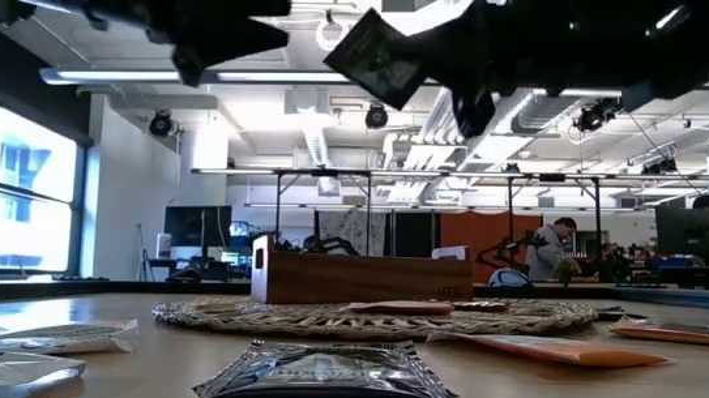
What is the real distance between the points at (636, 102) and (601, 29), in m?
0.07
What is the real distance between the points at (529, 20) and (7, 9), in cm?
37.0
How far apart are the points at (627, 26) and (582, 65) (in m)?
0.04
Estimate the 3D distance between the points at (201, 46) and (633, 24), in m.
0.34
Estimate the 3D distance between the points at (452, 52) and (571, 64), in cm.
9.2
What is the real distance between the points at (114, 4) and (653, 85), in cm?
40.6
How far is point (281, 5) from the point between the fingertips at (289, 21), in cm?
2.5
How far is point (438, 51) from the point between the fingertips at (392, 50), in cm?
3.9
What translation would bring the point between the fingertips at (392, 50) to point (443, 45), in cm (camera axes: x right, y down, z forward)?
3.8, 0.2, -1.4
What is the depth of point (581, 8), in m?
0.37
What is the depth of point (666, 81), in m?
0.34
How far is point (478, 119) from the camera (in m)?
0.39
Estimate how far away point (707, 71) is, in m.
0.33
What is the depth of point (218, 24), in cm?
34.6
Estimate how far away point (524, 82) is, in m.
0.35
